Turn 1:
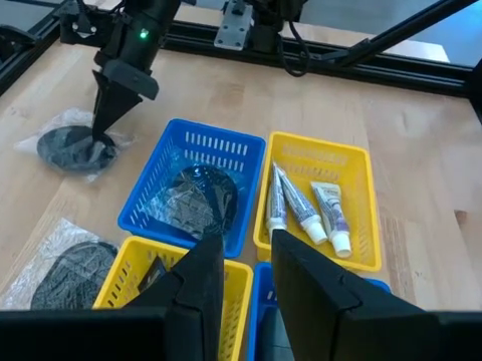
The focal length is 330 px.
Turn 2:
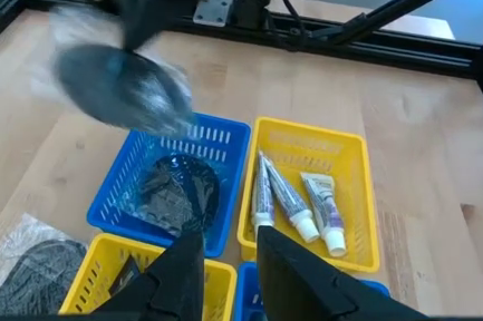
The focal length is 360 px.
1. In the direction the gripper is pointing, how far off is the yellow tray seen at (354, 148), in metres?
0.255 m
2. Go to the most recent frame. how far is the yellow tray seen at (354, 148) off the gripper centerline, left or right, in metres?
0.150 m right
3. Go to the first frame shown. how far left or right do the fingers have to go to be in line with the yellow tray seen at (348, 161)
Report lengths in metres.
0.142 m right
